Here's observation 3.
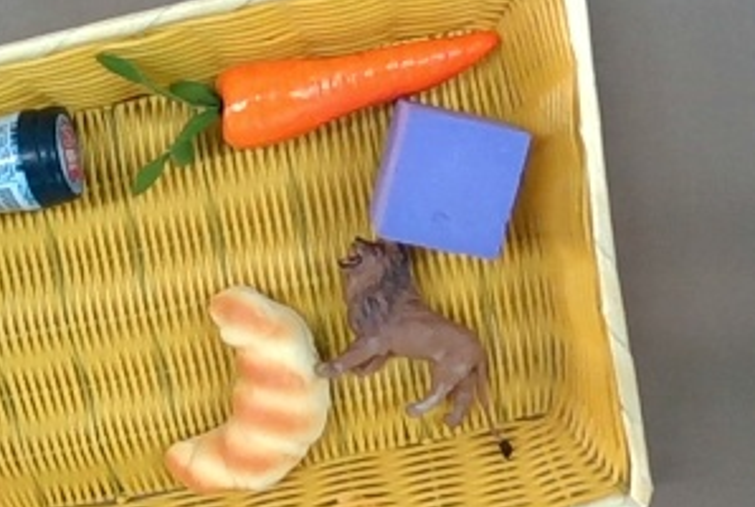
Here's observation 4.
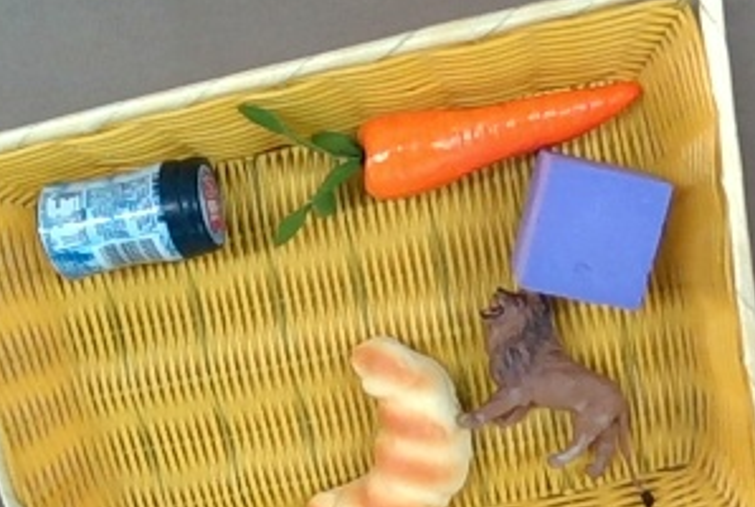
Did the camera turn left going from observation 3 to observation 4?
yes
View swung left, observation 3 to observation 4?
yes
